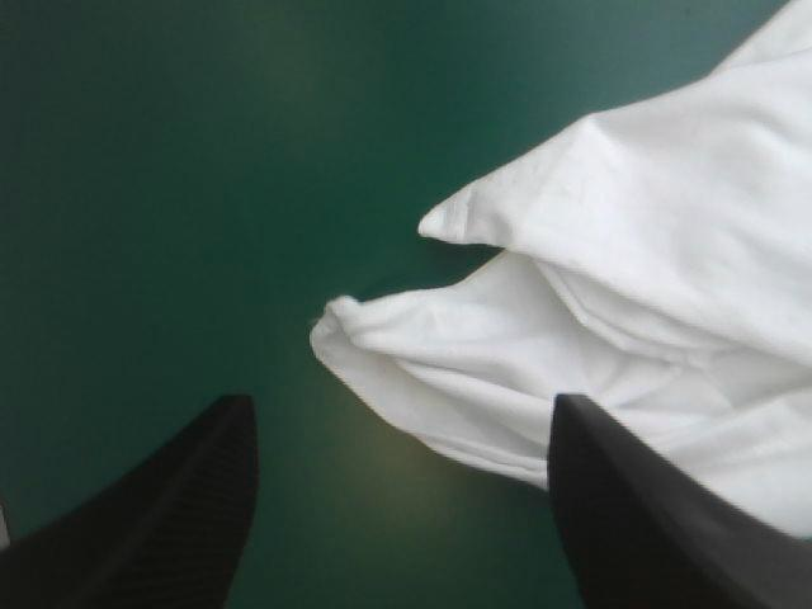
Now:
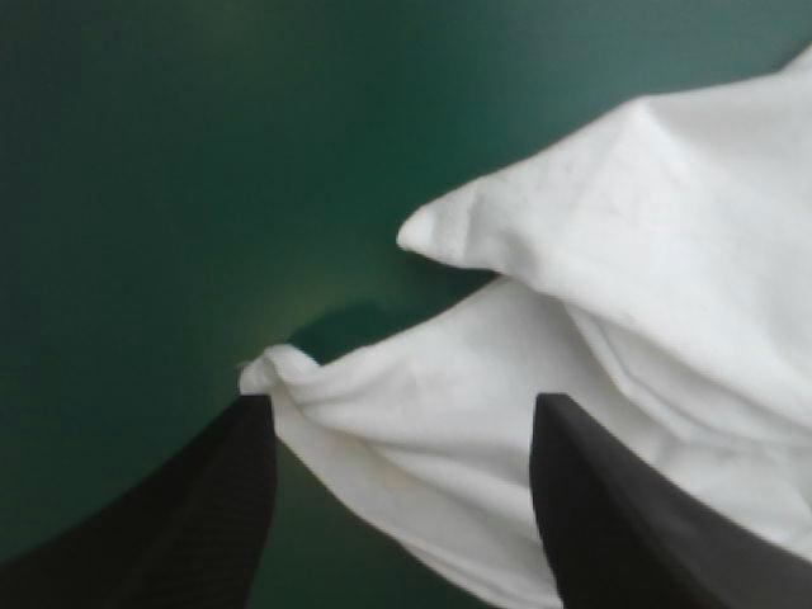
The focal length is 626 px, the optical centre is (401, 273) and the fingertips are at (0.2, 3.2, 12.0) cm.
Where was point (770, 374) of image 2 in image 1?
[680, 295]
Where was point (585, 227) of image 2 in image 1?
[546, 206]
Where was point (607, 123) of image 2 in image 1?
[563, 135]
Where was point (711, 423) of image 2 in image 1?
[644, 336]
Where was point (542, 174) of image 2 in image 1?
[517, 173]
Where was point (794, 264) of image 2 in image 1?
[697, 219]
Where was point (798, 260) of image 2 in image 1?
[700, 216]
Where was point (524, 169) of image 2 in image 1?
[504, 171]
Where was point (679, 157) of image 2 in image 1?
[615, 153]
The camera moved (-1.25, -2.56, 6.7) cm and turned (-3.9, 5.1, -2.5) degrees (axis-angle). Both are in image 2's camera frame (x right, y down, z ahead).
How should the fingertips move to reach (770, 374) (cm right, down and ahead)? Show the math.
Same point in image 1: (680, 295)
Lens distortion: small
With the camera's turn undone = (680, 295) rotated by (3.9, -5.1, 2.5) degrees = (615, 263)
Shift in x = 615 − 770 = -155 px
Pixels from centre = 615 − 401 = 214 px
Depth = (focal length × move right − pixels from centre × move ahead) / shift = (626 × (-1.25) − 214 × 6.7) / (-155) = (-782.5 − 1433.8) / (-155) = -2216.3 / (-155) = 14.3 cm
Right of the camera = (x − centre x) × depth / focal length = (770 − 401) × 14.3 / 626 = 8.4 cm
Down from the camera = (y − centre y) × depth / focal length = (374 − 273) × 14.3 / 626 = 2.3 cm
Offset = (right, down, depth) − fingertips = (8.4, 2.3, 14.3) − (0.2, 3.2, 12.0) = (8.2, -0.9, 2.3) cm
Between the fingers? no
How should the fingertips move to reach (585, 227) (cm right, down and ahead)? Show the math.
Same point in image 1: (546, 206)
Lens distortion: small
With the camera's turn undone = (546, 206) rotated by (3.9, -5.1, 2.5) degrees = (493, 169)
Shift in x = 493 − 585 = -92 px
Pixels from centre = 493 − 401 = 92 px
Depth = (focal length × move right − pixels from centre × move ahead) / shift = (626 × (-1.25) − 92 × 6.7) / (-92) = (-782.5 − 616.4) / (-92) = -1398.9 / (-92) = 15.2 cm
Right of the camera = (x − centre x) × depth / focal length = (585 − 401) × 15.2 / 626 = 4.5 cm
Down from the camera = (y − centre y) × depth / focal length = (227 − 273) × 15.2 / 626 = -1.1 cm
Offset = (right, down, depth) − fingertips = (4.5, -1.1, 15.2) − (0.2, 3.2, 12.0) = (4.3, -4.3, 3.2) cm
Between the fingers? no
